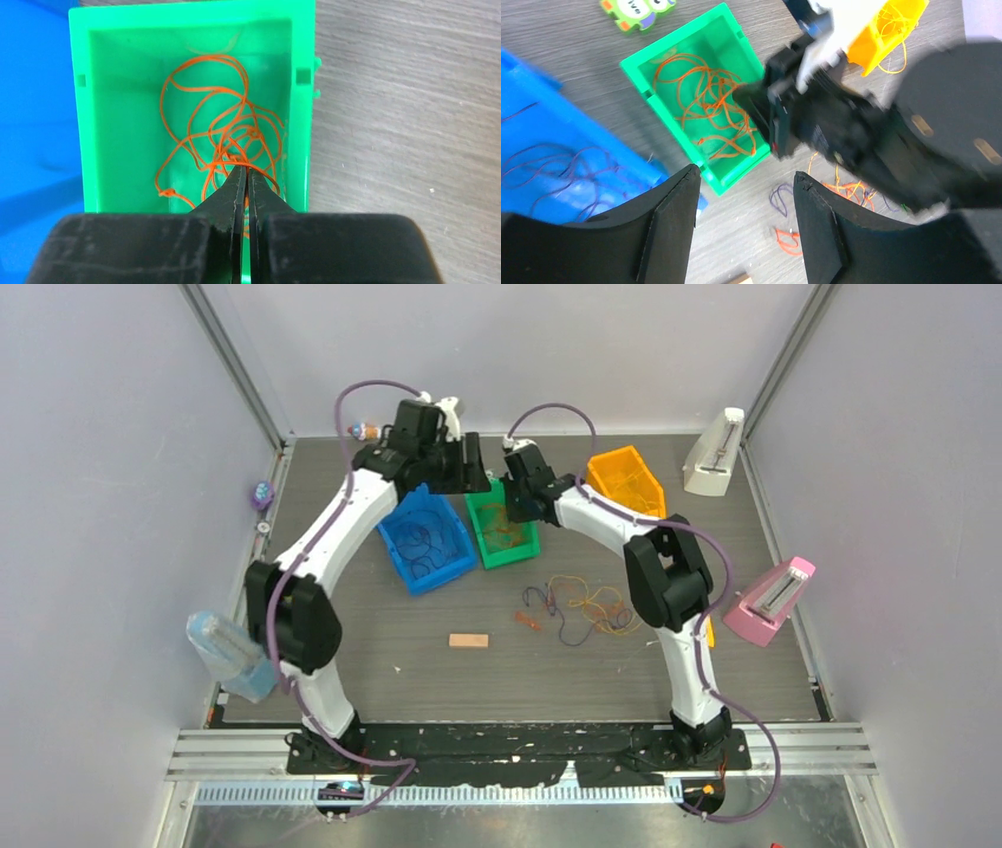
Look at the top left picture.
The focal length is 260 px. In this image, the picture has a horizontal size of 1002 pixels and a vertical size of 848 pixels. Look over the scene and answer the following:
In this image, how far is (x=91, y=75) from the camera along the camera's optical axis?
128mm

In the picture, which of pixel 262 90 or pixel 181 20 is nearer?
pixel 181 20

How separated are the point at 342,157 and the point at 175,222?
0.177 m

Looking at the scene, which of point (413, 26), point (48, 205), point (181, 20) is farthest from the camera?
point (413, 26)

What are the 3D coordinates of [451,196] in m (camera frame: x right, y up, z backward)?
(0.147, -0.039, -0.186)

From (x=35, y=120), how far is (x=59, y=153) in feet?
0.078

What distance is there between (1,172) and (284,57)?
176 millimetres

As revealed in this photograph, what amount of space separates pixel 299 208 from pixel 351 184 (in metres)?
0.091

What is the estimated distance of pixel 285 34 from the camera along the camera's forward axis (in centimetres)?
13.5

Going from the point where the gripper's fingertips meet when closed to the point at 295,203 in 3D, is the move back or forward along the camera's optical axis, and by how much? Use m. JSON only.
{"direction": "back", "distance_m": 0.029}

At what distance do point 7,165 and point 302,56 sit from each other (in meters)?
0.159

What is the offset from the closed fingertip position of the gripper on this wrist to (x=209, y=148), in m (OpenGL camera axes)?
(-0.030, 0.012, -0.051)

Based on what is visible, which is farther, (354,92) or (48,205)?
(354,92)

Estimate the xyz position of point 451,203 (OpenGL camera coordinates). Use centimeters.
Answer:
(14.7, -4.5, -18.7)

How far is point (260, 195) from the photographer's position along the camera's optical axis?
0.322 ft

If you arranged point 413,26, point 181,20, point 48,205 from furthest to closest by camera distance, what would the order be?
point 413,26
point 48,205
point 181,20

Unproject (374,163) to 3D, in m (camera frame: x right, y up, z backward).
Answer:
(0.092, -0.015, -0.190)

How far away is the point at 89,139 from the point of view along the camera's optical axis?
0.431 feet

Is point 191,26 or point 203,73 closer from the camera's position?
point 191,26

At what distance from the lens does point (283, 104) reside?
0.615ft

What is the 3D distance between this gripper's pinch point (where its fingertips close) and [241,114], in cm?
5.7

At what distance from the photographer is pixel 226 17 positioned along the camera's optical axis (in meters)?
0.117

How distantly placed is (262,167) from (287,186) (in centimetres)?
7.5

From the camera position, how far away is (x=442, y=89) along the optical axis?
0.582 feet

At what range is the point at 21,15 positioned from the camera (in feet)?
0.524

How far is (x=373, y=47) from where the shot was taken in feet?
0.590

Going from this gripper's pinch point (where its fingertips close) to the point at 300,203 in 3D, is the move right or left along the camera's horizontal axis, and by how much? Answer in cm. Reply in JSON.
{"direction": "right", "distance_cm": 2.6}
